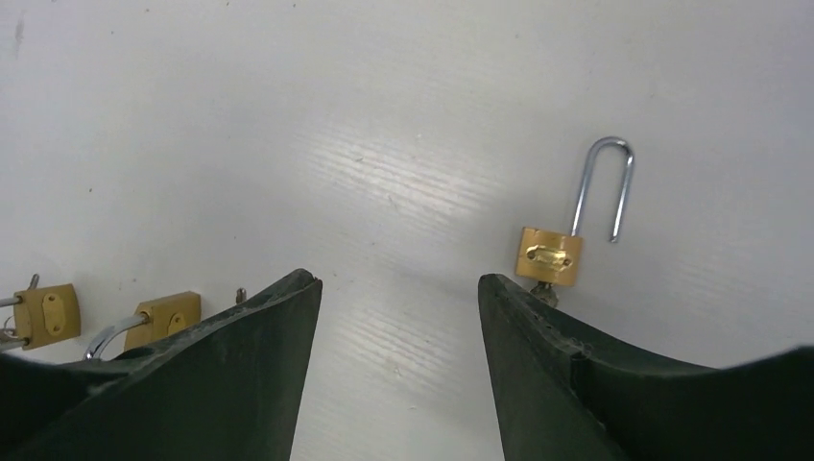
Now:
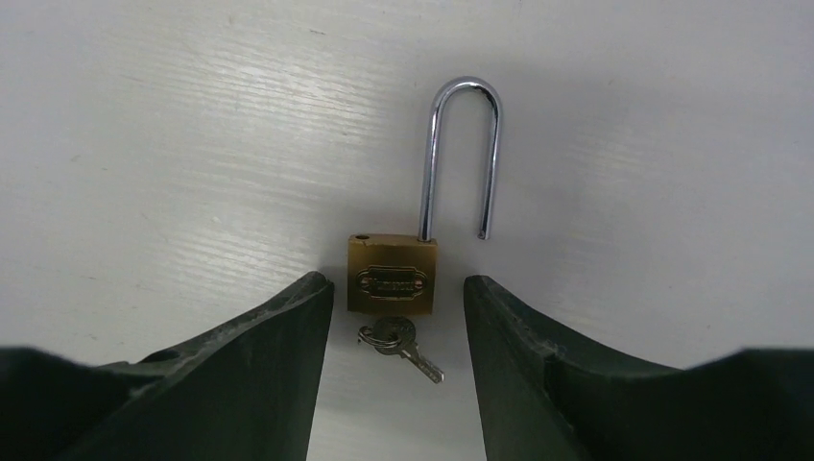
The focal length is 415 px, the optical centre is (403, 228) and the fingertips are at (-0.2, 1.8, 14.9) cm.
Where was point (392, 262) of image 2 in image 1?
[551, 245]
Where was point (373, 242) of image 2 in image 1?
[540, 231]
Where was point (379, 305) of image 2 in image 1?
[540, 272]
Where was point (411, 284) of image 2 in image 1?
[563, 261]
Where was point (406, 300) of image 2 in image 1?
[559, 270]
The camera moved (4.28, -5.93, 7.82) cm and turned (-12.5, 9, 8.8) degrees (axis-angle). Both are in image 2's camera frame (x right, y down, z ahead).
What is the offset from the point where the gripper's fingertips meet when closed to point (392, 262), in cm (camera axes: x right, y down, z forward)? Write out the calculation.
Same point in image 1: (551, 245)
Lens distortion: small
With the camera's turn undone = (551, 245) rotated by (12.5, -9, -8.8) degrees = (477, 137)
Shift in y = 137 - 262 = -125 px
Pixels from centre = 137 - 228 = -91 px
Depth = (focal length * move down - pixels from centre * move ahead) / shift = (415 * (-5.93) - (-91) * 7.82) / (-125) = (-2460.95 - (-711.62)) / (-125) = -1749.33 / (-125) = 14.0 cm
Right of the camera = (x - centre x) * depth / focal length = (392 - 403) * 14.0 / 415 = -0.4 cm
Down from the camera = (y - centre y) * depth / focal length = (262 - 228) * 14.0 / 415 = 1.1 cm
From the fingertips = (right, down, depth) - fingertips = (-0.4, 1.1, 14.0) - (-0.2, 1.8, 14.9) = (-0.2, -0.7, -0.9) cm
Would closing now pinch that exact spot? maybe
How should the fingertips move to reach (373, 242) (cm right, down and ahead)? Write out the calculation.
Same point in image 1: (540, 231)
Lens distortion: small
With the camera's turn undone = (540, 231) rotated by (12.5, -9, -8.8) degrees = (465, 125)
Shift in y = 125 - 242 = -117 px
Pixels from centre = 125 - 228 = -103 px
Depth = (focal length * move down - pixels from centre * move ahead) / shift = (415 * (-5.93) - (-103) * 7.82) / (-117) = (-2460.95 - (-805.46)) / (-117) = -1655.49 / (-117) = 14.1 cm
Right of the camera = (x - centre x) * depth / focal length = (373 - 403) * 14.1 / 415 = -1.0 cm
Down from the camera = (y - centre y) * depth / focal length = (242 - 228) * 14.1 / 415 = 0.5 cm
From the fingertips = (right, down, depth) - fingertips = (-1.0, 0.5, 14.1) - (-0.2, 1.8, 14.9) = (-0.8, -1.3, -0.8) cm
Would closing now pinch that exact spot? maybe
